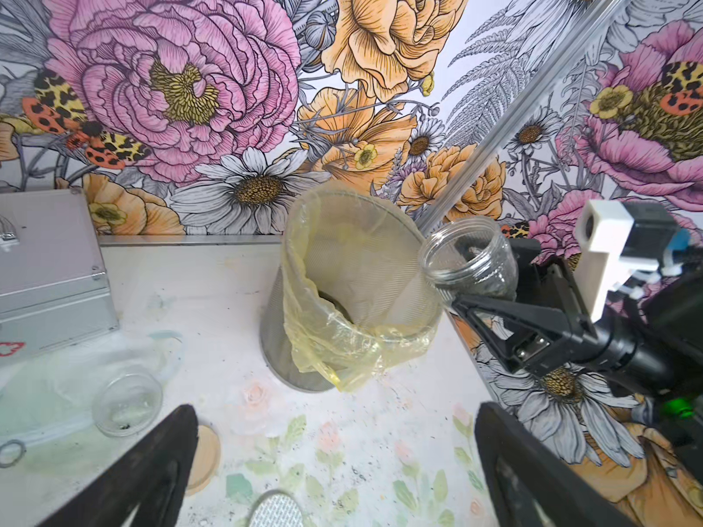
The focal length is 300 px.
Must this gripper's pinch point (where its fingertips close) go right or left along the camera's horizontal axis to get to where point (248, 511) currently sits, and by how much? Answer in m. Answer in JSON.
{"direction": "left", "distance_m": 0.147}

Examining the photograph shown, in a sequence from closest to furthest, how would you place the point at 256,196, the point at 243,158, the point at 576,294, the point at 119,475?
1. the point at 119,475
2. the point at 576,294
3. the point at 243,158
4. the point at 256,196

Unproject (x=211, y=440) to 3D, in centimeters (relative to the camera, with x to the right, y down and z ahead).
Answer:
(-21.4, 25.0, 44.7)

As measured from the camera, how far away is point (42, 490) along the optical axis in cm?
35.5

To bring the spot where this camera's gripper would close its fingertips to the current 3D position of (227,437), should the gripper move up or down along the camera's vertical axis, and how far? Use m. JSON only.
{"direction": "down", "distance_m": 0.210}

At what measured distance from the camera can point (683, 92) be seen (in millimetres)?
529

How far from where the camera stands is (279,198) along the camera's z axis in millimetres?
682

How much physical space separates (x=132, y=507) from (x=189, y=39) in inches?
19.65

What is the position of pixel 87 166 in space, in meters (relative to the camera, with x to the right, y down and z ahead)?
(-0.436, -0.150, 0.466)

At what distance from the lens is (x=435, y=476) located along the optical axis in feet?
1.925

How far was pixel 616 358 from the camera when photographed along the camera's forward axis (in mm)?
268

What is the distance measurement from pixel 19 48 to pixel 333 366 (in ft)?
1.688

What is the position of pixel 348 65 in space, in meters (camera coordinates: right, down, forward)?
(-0.006, -0.326, 0.511)

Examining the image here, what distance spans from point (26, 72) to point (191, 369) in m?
0.440

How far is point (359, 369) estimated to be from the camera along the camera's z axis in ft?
1.196

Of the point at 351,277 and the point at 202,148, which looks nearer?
the point at 202,148

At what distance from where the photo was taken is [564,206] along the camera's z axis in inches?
27.03

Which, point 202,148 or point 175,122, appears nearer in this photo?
point 175,122

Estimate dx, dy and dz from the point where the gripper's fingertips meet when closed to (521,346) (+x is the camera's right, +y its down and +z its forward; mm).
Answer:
(154, 21, 174)

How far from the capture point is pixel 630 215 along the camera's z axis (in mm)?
217

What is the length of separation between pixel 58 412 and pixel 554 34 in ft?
3.544

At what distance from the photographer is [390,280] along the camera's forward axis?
0.569 meters

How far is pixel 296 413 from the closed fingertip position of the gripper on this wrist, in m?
0.494

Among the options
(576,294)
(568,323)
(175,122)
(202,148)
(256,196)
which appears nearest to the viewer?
(568,323)

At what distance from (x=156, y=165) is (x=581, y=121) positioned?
0.868 m

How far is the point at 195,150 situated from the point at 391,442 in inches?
24.77

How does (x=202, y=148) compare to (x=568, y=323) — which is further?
(x=202, y=148)
